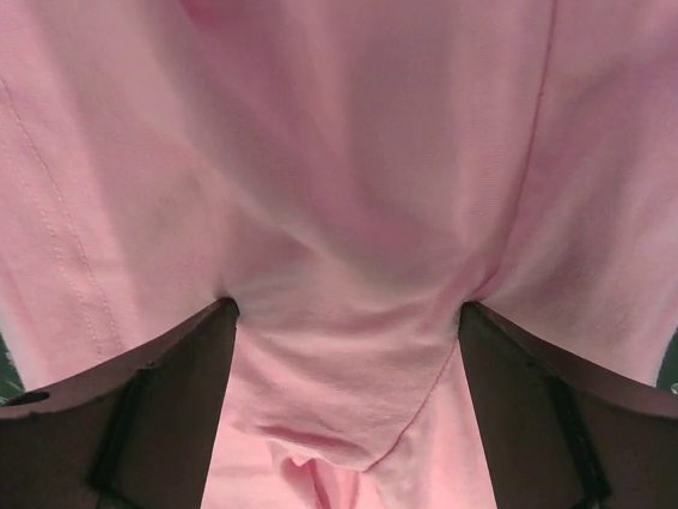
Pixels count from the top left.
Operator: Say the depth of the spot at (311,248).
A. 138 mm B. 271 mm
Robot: A
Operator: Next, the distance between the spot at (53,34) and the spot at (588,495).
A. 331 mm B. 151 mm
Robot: B
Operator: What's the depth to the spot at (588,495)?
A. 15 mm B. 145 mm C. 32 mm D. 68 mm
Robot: D
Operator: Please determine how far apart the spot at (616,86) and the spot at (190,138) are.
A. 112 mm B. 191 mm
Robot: A
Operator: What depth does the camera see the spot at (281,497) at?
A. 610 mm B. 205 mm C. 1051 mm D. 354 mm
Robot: B
